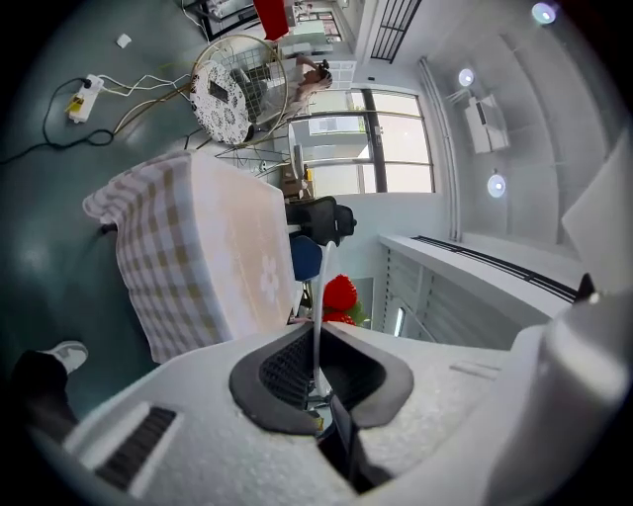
[request] Distance of the strawberries located at column 339, row 295 from the lens? Tell me briefly.
[reply] Maybe 0.13 m.
[request] what depth is the spot at column 371, row 315 at
Tell me briefly.
[reply] 4.49 m.
[request] The spot at column 301, row 228 is how far from the camera? Tell me briefly.
[reply] 1.47 m.
[request] What distance is the spot at column 350, row 203 from the camera at? Tell me briefly.
[reply] It's about 3.77 m away.
[request] Compute the depth of the spot at column 305, row 247 in camera coordinates. Tell me briefly.
[reply] 1.43 m or so.
